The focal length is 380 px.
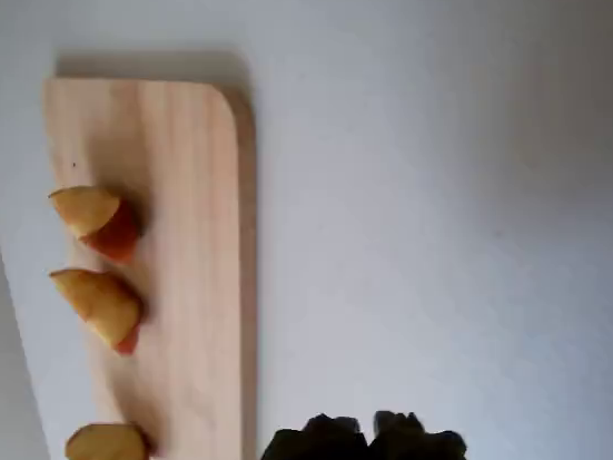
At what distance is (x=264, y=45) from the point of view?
131mm

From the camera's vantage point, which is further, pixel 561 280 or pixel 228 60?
pixel 228 60

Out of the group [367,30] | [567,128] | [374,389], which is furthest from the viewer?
[374,389]

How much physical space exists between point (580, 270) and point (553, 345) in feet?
0.070

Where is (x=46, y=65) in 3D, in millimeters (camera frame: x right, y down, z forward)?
(-146, -92, 217)

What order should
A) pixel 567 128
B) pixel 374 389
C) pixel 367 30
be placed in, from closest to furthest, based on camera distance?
pixel 567 128
pixel 367 30
pixel 374 389

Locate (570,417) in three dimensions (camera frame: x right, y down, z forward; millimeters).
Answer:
(70, 50, 103)

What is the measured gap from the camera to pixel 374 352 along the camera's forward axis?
0.133 metres

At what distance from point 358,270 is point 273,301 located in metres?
0.043

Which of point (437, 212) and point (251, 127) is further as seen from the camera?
point (251, 127)

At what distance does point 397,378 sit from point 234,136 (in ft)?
0.328

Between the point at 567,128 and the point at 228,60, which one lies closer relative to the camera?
the point at 567,128

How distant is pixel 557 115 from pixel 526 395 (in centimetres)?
7.3

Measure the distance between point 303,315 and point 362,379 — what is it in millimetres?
32

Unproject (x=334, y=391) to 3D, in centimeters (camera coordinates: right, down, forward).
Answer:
(1.1, 6.4, 14.9)

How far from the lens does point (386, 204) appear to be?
11.9 cm

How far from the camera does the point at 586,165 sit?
0.091 meters

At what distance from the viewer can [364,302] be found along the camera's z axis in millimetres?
131

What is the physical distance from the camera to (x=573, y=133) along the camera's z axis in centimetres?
9.1

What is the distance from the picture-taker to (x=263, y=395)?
0.174m

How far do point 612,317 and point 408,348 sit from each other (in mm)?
53

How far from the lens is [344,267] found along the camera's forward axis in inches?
5.21

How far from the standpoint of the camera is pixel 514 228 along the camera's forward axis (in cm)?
10.1
